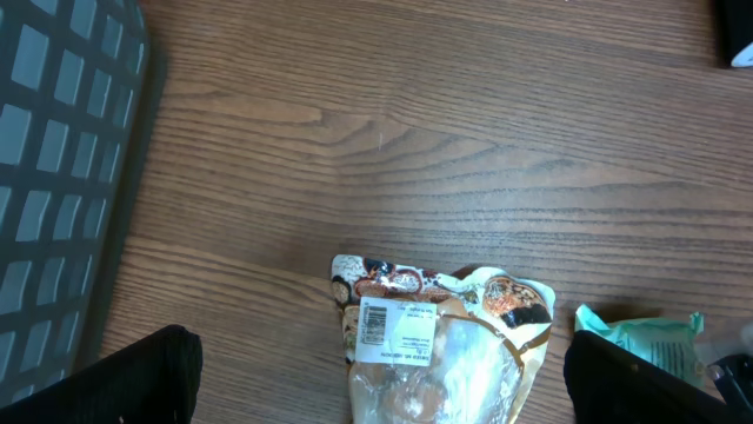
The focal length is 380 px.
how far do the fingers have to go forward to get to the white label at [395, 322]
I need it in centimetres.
About 11 cm.
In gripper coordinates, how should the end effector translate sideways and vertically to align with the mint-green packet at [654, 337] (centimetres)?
The gripper should go 17 cm to the right and 10 cm down.
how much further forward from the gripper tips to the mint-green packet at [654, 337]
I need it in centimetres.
It's 10 cm.
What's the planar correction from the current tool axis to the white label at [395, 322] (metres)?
The sideways and vertical offset from the gripper's axis to the white label at [395, 322] is 0.01 m to the right and 0.09 m down.
